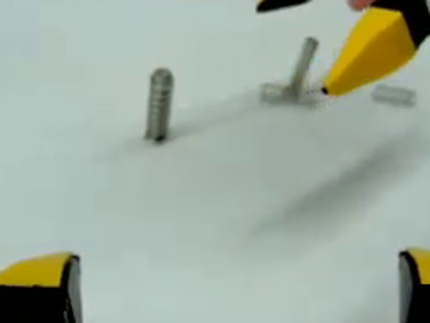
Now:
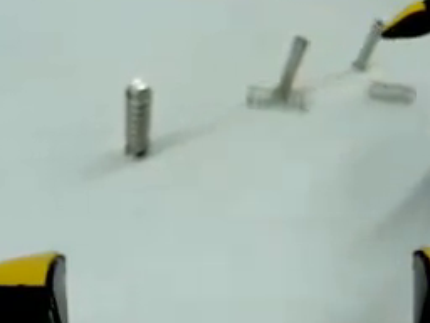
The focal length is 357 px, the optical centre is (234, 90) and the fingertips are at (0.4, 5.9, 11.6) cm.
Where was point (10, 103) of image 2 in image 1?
[32, 90]
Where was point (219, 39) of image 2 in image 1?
[233, 38]
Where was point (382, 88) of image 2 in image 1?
[385, 90]
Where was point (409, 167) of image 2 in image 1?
[410, 164]
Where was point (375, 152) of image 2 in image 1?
[379, 149]
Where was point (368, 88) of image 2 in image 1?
[374, 90]
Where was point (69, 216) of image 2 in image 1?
[84, 203]
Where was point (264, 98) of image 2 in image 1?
[276, 95]
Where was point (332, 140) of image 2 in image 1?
[339, 138]
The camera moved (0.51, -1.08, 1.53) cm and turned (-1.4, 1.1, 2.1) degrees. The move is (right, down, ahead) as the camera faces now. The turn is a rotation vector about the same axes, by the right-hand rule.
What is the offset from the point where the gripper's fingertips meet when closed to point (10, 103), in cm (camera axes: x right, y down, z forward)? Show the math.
Same point in image 1: (32, 90)
Lens distortion: too large to triangulate
Estimated depth ≈ 23.4 cm
Right of the camera ≈ -17.0 cm
Down from the camera ≈ 1.0 cm
Offset = (right, down, depth) - fingertips = (-17.0, 1.0, 23.4) - (0.4, 5.9, 11.6) = (-17.4, -4.9, 11.8) cm
Is that point where the fingertips would close? no
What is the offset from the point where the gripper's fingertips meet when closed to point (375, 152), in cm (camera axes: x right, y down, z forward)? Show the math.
Same point in image 1: (379, 149)
Lens distortion: significant, but it mostly cancels in the depth
With the camera's turn undone = (379, 149) rotated by (1.4, -1.1, -2.1) degrees = (372, 135)
Disparity in y = 135 - 152 = -17 px
Pixels from centre = 135 - 90 = 45 px
Depth = (focal length * move down - pixels from centre * move ahead) / disparity = (357 * (-1.08) - 45 * 1.53) / (-17) = (-385.56 - 68.85) / (-17) = -454.41 / (-17) = 26.7 cm
Right of the camera ≈ 11.3 cm
Down from the camera ≈ 4.9 cm
Offset = (right, down, depth) - fingertips = (11.3, 4.9, 26.7) - (0.4, 5.9, 11.6) = (10.9, -1.0, 15.1) cm
Is that point where the fingertips would close? no
